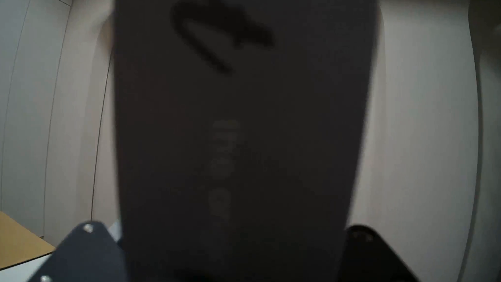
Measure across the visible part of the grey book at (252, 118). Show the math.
True span ≈ 5.7 cm
Endpoints: (114, 116), (364, 121)
Span in pixels = √((364 − 114)² + (121 − 116)²) = 250 px
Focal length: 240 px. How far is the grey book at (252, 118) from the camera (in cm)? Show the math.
Distance from the camera = focal length × true span ÷ span in pixels = 240 × 5.7 ÷ 250 = 5.5 cm
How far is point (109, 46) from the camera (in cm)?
203.4
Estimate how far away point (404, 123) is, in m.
1.083
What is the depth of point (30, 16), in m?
1.680
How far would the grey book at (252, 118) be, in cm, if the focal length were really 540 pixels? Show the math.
Distance from the camera = focal length × true span ÷ span in pixels = 540 × 5.7 ÷ 250 = 12.3 cm
